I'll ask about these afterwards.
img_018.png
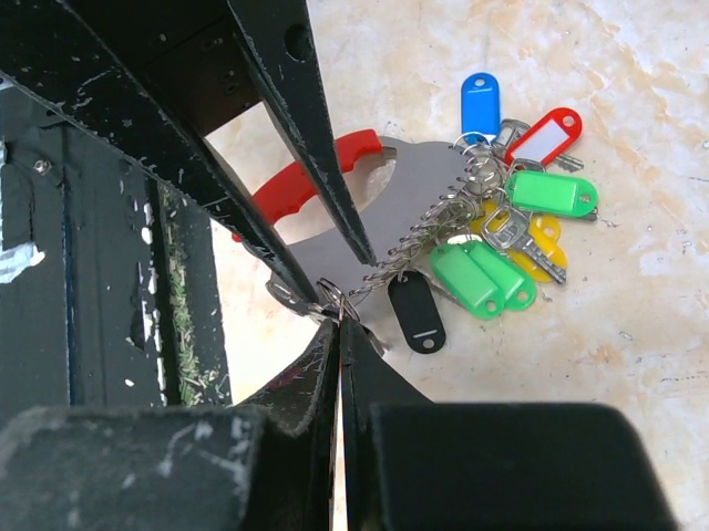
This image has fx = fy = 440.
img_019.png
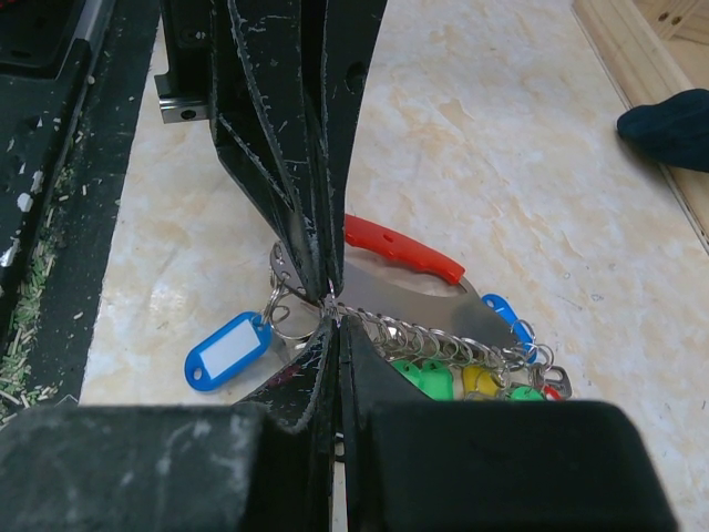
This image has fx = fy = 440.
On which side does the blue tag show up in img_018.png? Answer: right
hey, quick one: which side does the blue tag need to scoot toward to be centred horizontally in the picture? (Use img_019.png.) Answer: right
